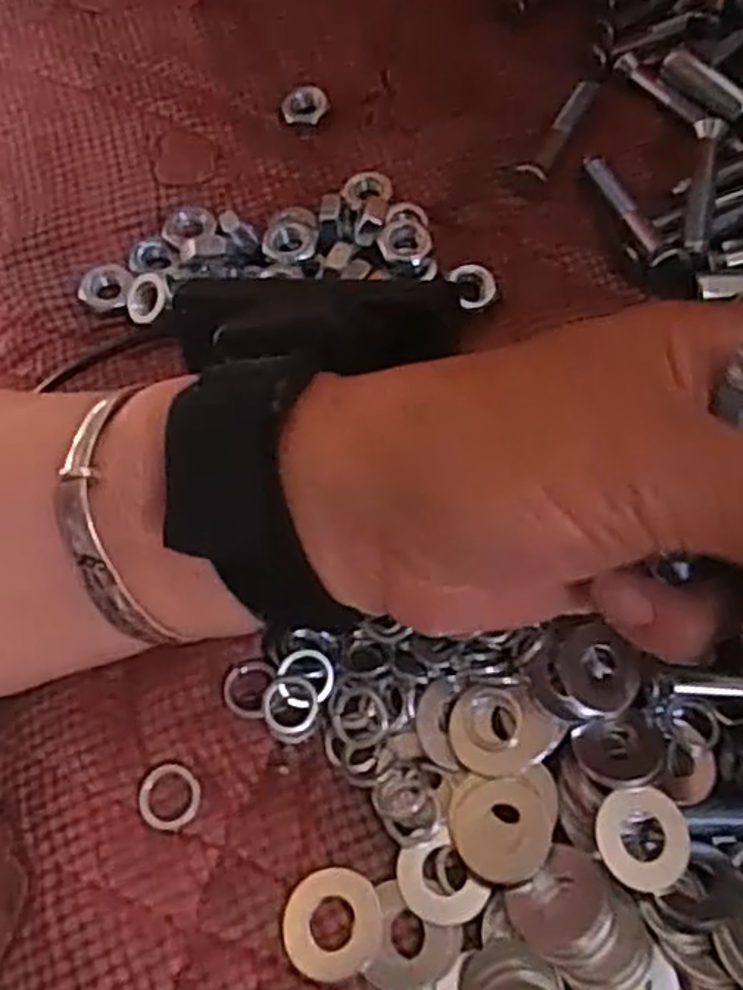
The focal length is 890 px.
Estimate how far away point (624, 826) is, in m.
0.20
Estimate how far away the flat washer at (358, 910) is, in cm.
19.4
